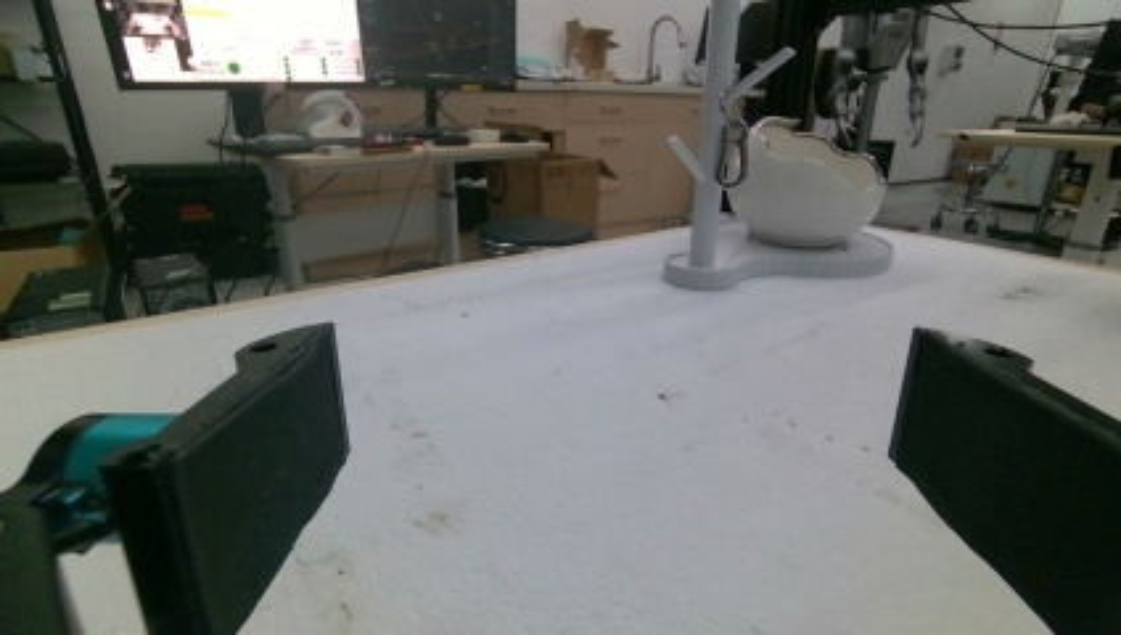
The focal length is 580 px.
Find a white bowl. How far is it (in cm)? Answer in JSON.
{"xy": [807, 197], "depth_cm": 47.1}
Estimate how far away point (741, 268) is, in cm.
45.1
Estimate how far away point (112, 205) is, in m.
2.22
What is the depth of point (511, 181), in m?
2.48
